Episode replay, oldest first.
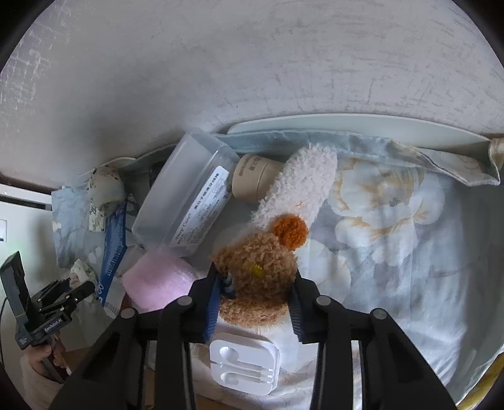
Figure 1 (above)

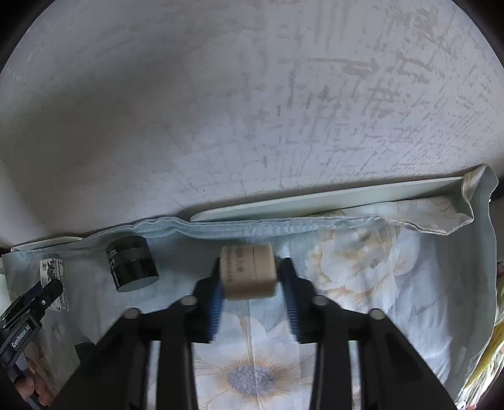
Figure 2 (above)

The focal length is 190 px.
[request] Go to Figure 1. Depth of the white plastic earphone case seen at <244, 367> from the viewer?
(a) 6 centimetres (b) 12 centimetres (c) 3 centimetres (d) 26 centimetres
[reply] (b) 12 centimetres
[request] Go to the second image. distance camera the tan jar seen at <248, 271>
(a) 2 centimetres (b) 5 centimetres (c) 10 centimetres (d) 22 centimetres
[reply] (c) 10 centimetres
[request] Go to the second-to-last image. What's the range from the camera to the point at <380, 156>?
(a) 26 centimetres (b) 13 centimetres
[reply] (b) 13 centimetres
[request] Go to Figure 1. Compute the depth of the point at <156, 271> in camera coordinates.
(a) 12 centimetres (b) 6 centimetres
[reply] (a) 12 centimetres
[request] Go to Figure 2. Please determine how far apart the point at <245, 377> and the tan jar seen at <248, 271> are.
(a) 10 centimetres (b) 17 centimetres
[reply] (a) 10 centimetres
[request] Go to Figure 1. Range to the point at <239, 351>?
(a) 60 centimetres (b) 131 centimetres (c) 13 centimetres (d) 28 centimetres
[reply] (c) 13 centimetres
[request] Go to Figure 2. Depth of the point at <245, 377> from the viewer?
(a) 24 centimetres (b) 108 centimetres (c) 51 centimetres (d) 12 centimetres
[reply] (d) 12 centimetres
